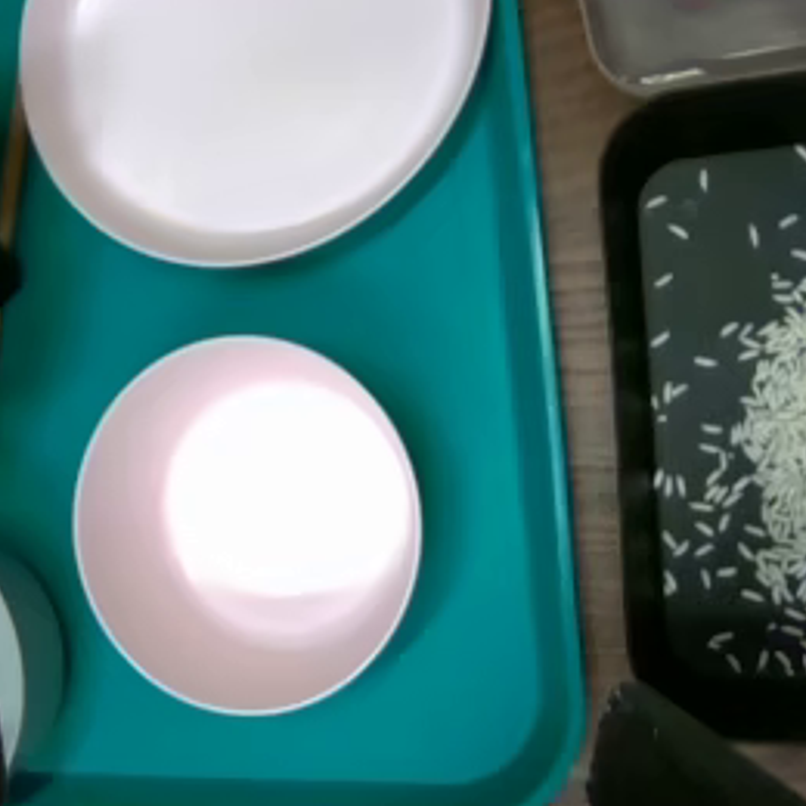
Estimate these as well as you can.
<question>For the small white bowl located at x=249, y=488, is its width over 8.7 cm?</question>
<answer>yes</answer>
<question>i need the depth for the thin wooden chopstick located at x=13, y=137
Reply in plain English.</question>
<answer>42.0 cm or so.</answer>
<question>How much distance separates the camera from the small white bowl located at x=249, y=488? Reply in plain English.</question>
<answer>I'd estimate 35.8 cm.</answer>
